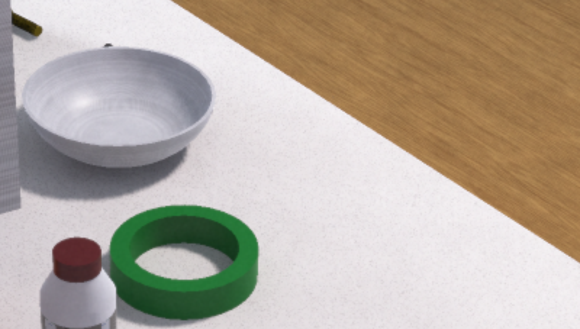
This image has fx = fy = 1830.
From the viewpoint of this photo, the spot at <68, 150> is 1.4 m away.
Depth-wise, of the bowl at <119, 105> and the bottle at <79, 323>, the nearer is the bottle.
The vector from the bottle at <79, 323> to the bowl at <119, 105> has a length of 0.4 m.
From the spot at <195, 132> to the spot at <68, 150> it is 0.1 m.
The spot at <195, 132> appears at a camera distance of 1.4 m.
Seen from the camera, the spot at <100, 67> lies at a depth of 1.5 m.
